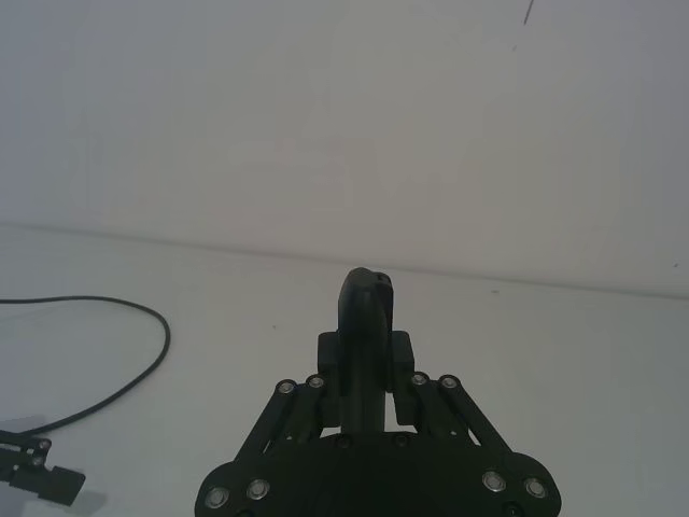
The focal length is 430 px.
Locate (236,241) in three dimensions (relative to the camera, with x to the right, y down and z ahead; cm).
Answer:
(-16.4, -2.4, 64.3)

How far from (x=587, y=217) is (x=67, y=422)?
586 mm

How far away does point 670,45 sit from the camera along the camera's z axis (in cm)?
44.1

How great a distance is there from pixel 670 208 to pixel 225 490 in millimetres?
598

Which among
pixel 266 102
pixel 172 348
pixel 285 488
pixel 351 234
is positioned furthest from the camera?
pixel 351 234

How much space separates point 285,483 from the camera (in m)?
0.10

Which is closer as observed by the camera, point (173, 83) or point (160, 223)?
point (173, 83)

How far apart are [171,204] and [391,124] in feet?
1.14

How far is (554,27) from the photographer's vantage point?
0.45 meters

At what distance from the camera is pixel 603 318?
1.590 feet

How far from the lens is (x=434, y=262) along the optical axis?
588 millimetres

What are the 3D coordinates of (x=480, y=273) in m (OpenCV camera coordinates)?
(0.185, 0.021, 0.580)

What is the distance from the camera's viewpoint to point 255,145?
1.880 feet

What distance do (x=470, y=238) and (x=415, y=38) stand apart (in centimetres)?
25.5

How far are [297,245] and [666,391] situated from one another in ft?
1.49

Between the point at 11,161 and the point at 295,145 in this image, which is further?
the point at 11,161

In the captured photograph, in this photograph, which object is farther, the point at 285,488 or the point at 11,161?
the point at 11,161

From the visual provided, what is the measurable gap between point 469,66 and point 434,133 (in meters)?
0.08

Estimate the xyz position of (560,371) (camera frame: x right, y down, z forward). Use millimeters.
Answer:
(204, 107, 399)

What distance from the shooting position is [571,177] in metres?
0.51

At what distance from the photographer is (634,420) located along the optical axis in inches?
13.54

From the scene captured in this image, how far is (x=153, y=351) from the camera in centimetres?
41.6

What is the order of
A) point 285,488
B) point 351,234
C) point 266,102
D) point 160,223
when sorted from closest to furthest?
point 285,488 → point 266,102 → point 351,234 → point 160,223
